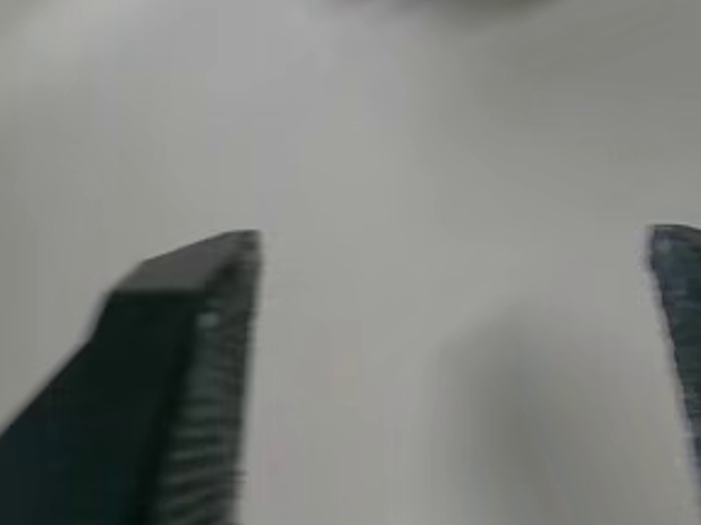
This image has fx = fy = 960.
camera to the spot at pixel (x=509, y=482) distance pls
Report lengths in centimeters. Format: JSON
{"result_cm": 9.9}
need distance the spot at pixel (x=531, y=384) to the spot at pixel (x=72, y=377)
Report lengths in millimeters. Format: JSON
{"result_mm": 52}
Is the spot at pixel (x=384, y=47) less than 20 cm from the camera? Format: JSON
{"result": true}
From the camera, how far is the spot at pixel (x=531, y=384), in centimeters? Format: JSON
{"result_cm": 10.4}
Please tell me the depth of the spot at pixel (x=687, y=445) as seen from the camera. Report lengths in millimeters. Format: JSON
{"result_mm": 89}
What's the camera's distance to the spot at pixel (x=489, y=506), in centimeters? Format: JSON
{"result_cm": 9.9}
